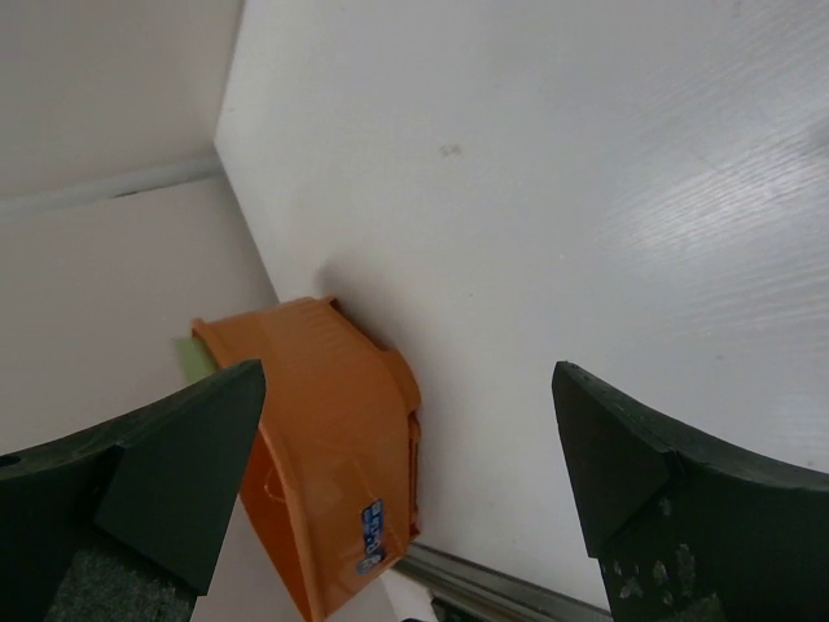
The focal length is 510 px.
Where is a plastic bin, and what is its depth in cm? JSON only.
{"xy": [329, 485], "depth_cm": 48.8}
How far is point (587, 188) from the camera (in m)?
0.293
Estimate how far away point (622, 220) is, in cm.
28.1
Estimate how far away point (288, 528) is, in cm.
74.9
